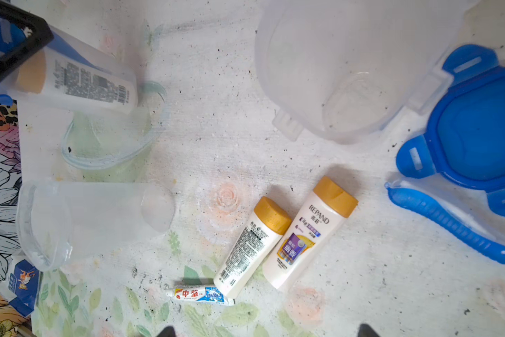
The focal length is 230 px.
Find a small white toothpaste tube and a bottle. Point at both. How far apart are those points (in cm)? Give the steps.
Small white toothpaste tube: at (208, 294), depth ≈ 31.4 cm
Bottle: at (268, 224), depth ≈ 25.2 cm
Difference across the image ≈ 12.3 cm
Depth difference = 31.4 - 25.2 = 6.2 cm
Total distance = √(difference across the image² + depth difference²) = √(12.3² + 6.2²) = 13.8 cm
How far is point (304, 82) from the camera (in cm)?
24.4
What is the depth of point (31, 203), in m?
0.231
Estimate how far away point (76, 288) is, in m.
0.467
